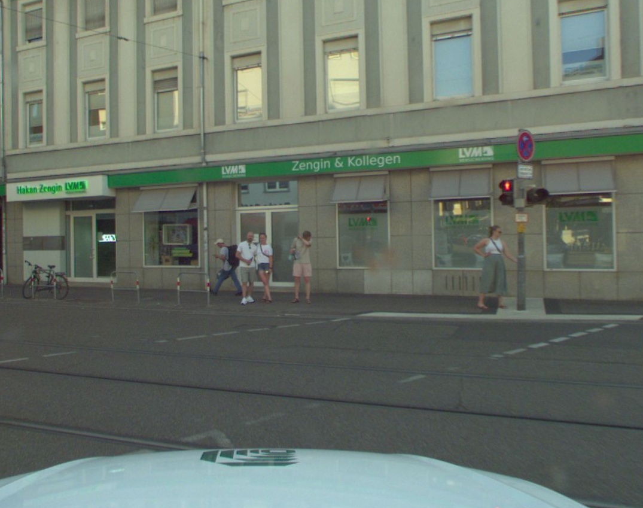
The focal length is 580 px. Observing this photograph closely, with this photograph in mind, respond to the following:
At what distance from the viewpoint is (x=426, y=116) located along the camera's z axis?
15410 mm

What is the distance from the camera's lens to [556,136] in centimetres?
1448

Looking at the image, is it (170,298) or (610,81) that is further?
(170,298)

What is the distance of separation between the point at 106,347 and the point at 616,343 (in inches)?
297

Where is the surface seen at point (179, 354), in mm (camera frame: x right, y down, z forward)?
(-2039, 1391, 8005)

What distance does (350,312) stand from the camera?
13.2 metres

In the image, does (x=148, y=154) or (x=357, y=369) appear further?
(x=148, y=154)

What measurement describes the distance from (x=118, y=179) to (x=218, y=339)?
10789 millimetres

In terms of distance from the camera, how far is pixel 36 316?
12.7 meters

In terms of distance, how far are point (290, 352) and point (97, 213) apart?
15.6 metres

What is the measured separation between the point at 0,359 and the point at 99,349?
4.47ft

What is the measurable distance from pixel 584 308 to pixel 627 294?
138 centimetres

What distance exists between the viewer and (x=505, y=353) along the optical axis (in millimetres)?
8351

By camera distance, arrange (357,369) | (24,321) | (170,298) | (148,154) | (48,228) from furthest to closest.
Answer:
1. (48,228)
2. (148,154)
3. (170,298)
4. (24,321)
5. (357,369)

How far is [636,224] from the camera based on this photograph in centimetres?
1406

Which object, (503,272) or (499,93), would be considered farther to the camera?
(499,93)

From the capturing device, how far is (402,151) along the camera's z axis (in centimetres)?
1557

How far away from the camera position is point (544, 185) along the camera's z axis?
1437 cm

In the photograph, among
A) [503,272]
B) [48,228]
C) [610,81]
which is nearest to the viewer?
[503,272]

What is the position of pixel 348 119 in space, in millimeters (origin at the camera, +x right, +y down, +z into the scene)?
(627, -3654, 16012)

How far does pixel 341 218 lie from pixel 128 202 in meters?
7.24

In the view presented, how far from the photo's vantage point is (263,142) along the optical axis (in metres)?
16.9

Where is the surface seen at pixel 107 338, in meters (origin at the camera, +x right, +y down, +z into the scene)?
(-3.64, 1.41, 9.43)
